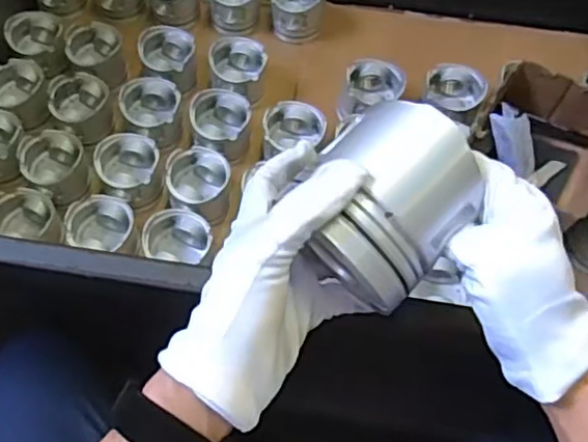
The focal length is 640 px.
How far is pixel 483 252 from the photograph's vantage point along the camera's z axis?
0.35 meters

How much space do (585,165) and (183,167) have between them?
572mm

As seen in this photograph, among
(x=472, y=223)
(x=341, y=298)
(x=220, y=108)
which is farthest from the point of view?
(x=220, y=108)

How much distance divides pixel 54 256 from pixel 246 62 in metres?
0.68

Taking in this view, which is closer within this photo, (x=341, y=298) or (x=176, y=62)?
(x=341, y=298)

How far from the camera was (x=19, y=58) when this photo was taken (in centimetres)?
99.9

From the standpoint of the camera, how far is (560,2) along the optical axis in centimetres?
134.0

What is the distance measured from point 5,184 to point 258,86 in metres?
0.43

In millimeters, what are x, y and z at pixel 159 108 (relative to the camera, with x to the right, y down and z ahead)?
(-216, -180, 1005)

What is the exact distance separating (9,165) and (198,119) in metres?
0.29

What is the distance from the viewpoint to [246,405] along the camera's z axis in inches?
12.94

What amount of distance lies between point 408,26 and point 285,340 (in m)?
0.93

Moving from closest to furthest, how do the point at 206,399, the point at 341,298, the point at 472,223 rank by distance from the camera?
1. the point at 206,399
2. the point at 472,223
3. the point at 341,298

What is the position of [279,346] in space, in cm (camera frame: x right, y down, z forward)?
(-0.8, 6.6, 34.8)

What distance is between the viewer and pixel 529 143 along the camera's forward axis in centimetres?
88.7

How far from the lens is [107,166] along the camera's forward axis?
3.090ft

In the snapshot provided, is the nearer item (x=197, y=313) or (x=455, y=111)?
(x=197, y=313)

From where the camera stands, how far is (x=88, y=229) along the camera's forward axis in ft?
3.01

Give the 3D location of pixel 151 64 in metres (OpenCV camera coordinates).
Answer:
(-0.229, -0.251, 1.006)

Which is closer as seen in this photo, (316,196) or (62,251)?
(316,196)

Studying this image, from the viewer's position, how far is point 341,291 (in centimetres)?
41.2

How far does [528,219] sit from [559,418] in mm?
104

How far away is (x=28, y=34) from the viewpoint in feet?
3.37
